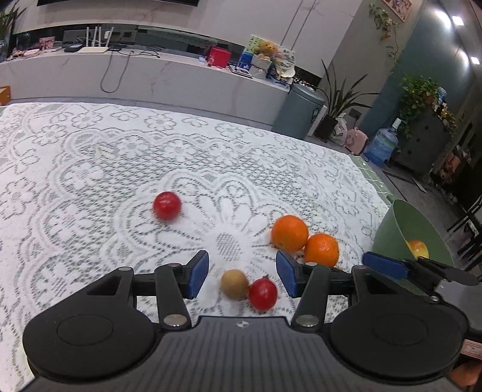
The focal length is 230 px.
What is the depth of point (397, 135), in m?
2.066
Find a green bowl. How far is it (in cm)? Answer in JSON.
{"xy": [404, 222], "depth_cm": 35.5}
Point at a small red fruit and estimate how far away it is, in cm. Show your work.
Pixel: (166, 206)
Endpoints: (158, 194), (175, 216)
Apparent span = sqrt((175 - 158)^2 + (216 - 194)^2) = 28 px
Actual span: about 3.0 cm
Depth = focal length * actual span / apparent span = 230 * 3.0 / 28 = 24.6 cm
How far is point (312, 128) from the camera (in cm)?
176.6
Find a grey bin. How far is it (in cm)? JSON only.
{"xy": [302, 105], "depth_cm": 134.6}
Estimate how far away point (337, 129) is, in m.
1.883
